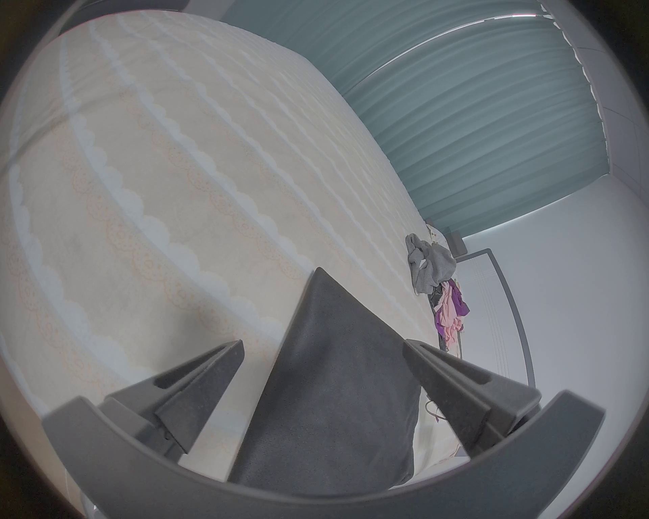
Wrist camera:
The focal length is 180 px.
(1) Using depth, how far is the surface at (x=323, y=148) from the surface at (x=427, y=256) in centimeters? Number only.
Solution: 43
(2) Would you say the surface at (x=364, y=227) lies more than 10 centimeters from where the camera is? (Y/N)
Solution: Y
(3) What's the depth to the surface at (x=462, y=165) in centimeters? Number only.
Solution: 110
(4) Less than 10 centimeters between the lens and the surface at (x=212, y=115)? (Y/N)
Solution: N
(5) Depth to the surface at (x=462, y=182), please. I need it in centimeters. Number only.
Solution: 119
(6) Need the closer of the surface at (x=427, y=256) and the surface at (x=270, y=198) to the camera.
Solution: surface at (x=270, y=198)
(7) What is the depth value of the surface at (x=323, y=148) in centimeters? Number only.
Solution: 31
